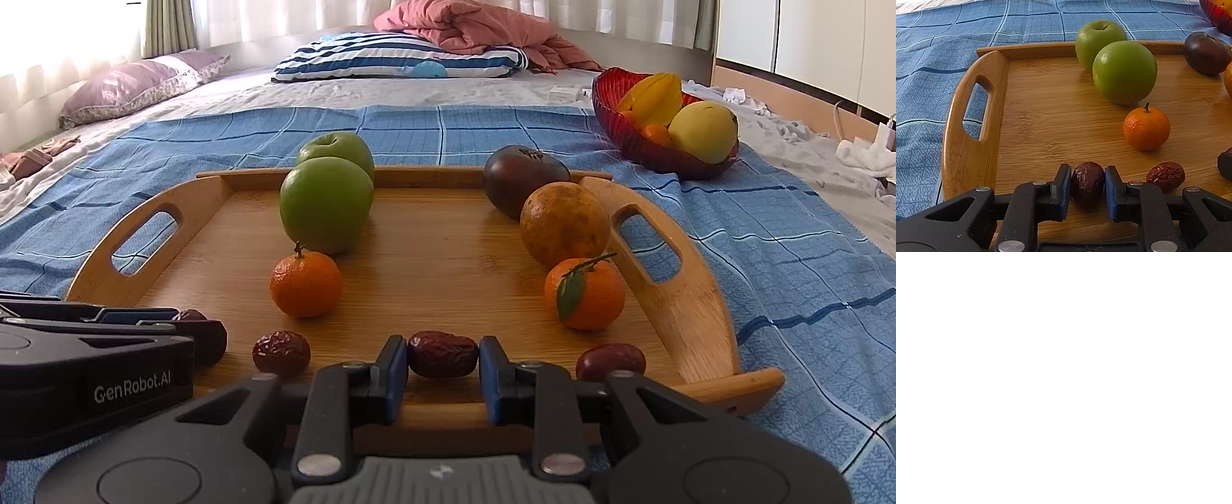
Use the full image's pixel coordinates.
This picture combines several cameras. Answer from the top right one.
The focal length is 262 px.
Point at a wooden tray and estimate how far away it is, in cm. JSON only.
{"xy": [979, 154], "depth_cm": 17.3}
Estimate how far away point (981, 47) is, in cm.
34.1
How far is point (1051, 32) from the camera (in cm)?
40.7
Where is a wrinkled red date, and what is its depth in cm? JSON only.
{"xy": [1088, 184], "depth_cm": 14.6}
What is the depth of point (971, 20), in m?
0.463
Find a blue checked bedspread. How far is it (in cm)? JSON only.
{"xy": [899, 84], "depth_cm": 27.3}
